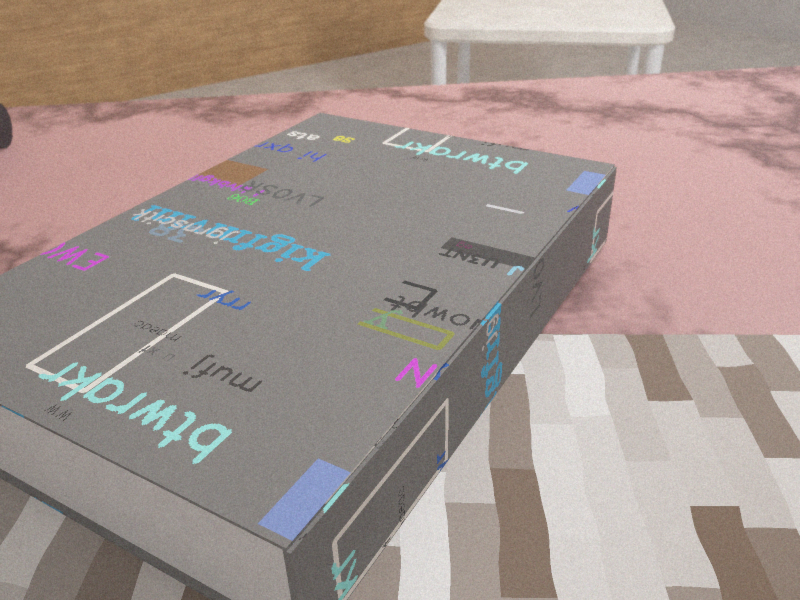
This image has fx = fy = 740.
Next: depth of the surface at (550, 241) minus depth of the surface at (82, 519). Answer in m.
0.053 m.
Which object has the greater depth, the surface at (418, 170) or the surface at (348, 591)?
The surface at (418, 170).
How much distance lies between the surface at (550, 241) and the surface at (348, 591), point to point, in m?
0.132 m.
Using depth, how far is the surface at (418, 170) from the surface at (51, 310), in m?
0.149 m.
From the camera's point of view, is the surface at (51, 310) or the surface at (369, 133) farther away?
The surface at (369, 133).
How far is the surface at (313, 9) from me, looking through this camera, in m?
2.729 m.
